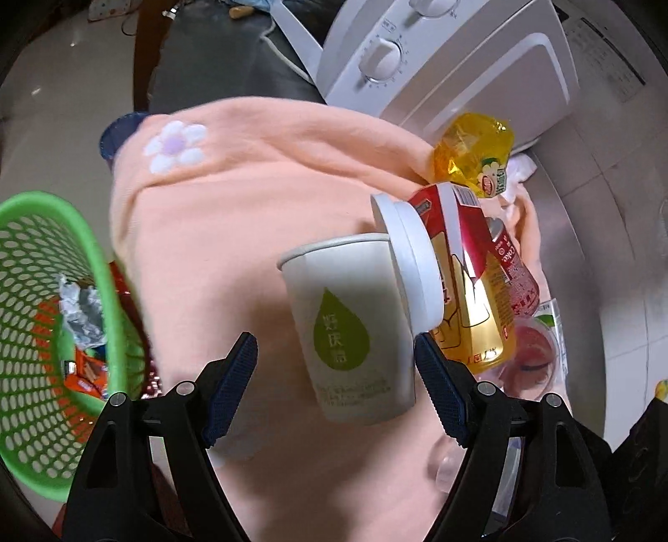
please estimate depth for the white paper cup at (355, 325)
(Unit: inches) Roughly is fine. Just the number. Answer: 4
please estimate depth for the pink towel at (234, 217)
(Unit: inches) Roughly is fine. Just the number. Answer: 6
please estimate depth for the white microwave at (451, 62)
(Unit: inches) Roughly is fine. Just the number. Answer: 5
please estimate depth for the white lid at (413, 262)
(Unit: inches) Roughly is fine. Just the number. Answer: 4
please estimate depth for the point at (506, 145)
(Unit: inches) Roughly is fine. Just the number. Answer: 6
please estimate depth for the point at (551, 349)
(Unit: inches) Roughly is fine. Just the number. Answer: 6
